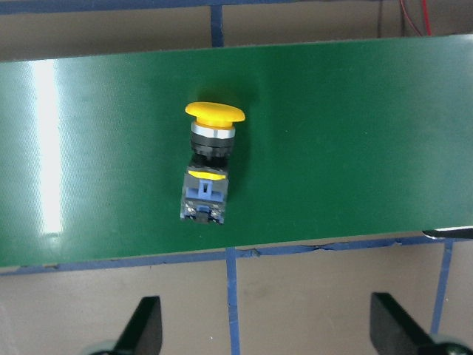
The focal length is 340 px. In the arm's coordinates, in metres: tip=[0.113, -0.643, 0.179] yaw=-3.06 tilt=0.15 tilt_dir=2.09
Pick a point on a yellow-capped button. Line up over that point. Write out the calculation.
Yellow-capped button: pixel (219, 116)
Spot straight below the gripper: (243, 216)
Error right in the picture ≈ -0.017 m
Error up in the picture ≈ 0.080 m
Picture right, in the arm's axes = (cos(yaw), sin(yaw)) = (cos(-3.06), sin(-3.06)) = (-0.997, -0.082)
Picture up, in the arm's axes = (-sin(yaw), cos(yaw)) = (0.082, -0.997)
Move = error right × picture right + error up × picture up = -0.017 × (-0.997, -0.082) + 0.080 × (0.082, -0.997) = (0.024, -0.078) m
New position = tip + move = (0.113, -0.643) + (0.024, -0.078) = (0.137, -0.721) m
Distance to move = √(0.024² + (-0.078)²) = 0.082 m
Lined up before the move (within 0.02 m)? 0.082 ≥ 0.02, so no
